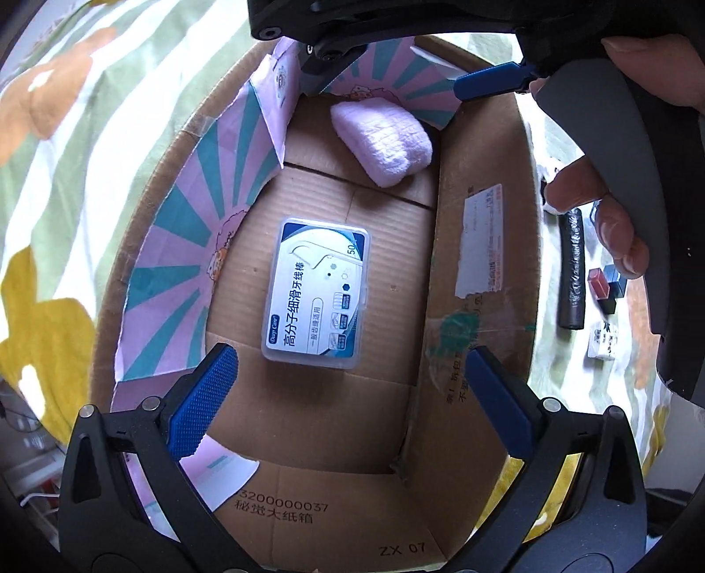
(1) Depth to the spot at x=428, y=103, please. No need to be exact. Answer in a sentence.
Solution: The distance from the camera to the spot at x=428, y=103 comes out to 19 cm.
(2) Estimate the distance between the camera and the spot at x=277, y=472. No need to be exact. Answer in a sentence.
Solution: The distance from the camera to the spot at x=277, y=472 is 13 cm.
(3) depth check: the spot at x=437, y=46 vs the spot at x=435, y=190, which is farther
Answer in a sentence.
Solution: Checking the spot at x=437, y=46 against the spot at x=435, y=190, the farther from the camera turns out to be the spot at x=435, y=190.
(4) Could you estimate how far the spot at x=446, y=61 is from the camera? No need to be exact. Tell me briefly.
Solution: The spot at x=446, y=61 is at a depth of 15 cm.
(5) Let me check the distance from the spot at x=446, y=61 to the spot at x=263, y=281. No need to be exact. Answer in a sentence.
Solution: Taking depth into account, the spot at x=446, y=61 and the spot at x=263, y=281 are 21 cm apart.
(6) distance camera the spot at x=263, y=281
No need to be exact. Answer in a sentence.
Solution: The distance between the lens and the spot at x=263, y=281 is 18 cm.
(7) The spot at x=328, y=92 — depth? No need to be exact. Answer in a sentence.
Solution: Looking through the camera, the spot at x=328, y=92 is about 21 cm away.
